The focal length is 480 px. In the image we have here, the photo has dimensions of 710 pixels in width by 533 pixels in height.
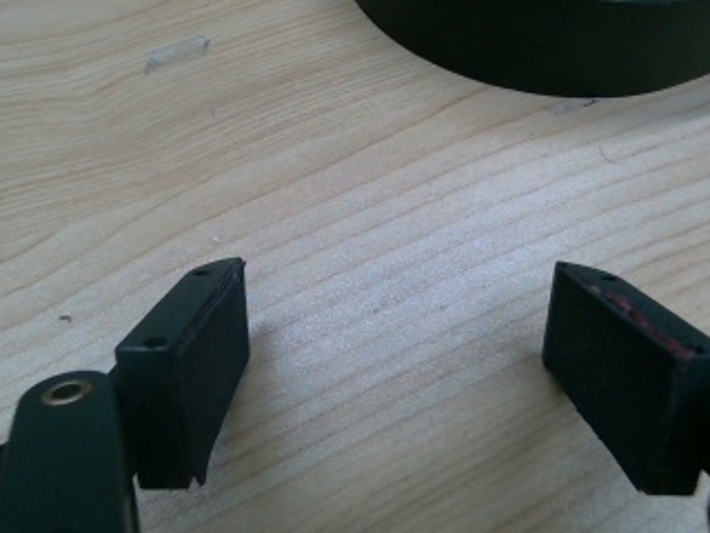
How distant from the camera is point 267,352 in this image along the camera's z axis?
0.110 m

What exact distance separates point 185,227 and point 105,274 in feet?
0.073

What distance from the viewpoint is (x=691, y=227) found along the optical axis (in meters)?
0.127

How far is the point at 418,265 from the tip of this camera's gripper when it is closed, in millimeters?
13

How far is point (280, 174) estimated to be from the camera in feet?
0.439

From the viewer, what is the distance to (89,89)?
0.149 m

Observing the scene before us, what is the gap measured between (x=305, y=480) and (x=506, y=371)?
0.050 metres

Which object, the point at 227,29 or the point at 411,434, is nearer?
the point at 411,434

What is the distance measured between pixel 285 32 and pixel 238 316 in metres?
0.116

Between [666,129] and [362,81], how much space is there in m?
0.093

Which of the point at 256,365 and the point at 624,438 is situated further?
the point at 256,365

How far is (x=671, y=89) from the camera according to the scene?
15.1cm

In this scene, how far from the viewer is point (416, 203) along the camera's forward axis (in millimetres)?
130

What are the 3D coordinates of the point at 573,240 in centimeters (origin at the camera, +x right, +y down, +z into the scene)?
(5.6, -0.7, 12.5)

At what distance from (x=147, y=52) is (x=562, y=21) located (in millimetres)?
127

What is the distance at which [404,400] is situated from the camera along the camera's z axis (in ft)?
0.345

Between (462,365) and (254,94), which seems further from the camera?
(254,94)

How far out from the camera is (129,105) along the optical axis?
0.478 ft

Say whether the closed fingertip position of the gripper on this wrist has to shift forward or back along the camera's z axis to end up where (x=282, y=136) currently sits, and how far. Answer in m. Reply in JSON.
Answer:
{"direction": "forward", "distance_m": 0.027}

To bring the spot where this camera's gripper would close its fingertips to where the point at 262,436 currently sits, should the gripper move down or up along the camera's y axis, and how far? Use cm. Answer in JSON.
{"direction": "down", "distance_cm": 2.8}

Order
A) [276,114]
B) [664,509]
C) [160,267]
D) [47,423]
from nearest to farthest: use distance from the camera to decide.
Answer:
[47,423]
[664,509]
[160,267]
[276,114]

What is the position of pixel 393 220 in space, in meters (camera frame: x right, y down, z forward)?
(0.010, -0.012, 0.127)

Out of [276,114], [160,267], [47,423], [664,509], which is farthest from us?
[276,114]

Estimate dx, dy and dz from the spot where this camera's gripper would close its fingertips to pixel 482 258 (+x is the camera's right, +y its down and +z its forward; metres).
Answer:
(0.024, -0.010, 0.008)

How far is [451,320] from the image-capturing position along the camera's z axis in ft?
0.375

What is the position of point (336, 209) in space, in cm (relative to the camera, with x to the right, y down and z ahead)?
(-0.5, -1.5, 12.8)

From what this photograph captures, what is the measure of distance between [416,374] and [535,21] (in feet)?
0.324
